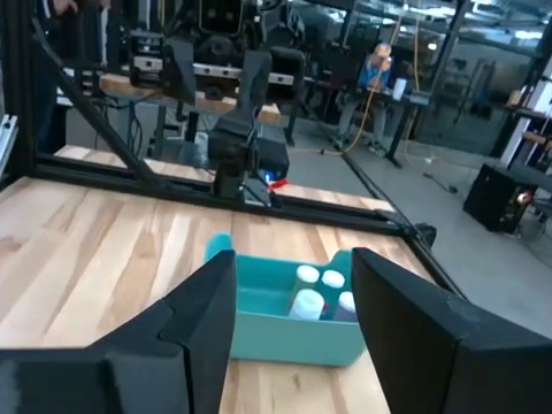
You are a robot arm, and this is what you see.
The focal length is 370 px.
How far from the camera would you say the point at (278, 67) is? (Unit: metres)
0.40 m
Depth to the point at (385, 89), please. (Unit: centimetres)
377 cm
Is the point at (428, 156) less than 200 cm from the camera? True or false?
false
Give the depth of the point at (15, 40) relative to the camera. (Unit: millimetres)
544 mm
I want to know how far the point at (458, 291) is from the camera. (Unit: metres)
0.59 m
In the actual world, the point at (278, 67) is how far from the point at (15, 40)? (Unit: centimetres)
43 cm
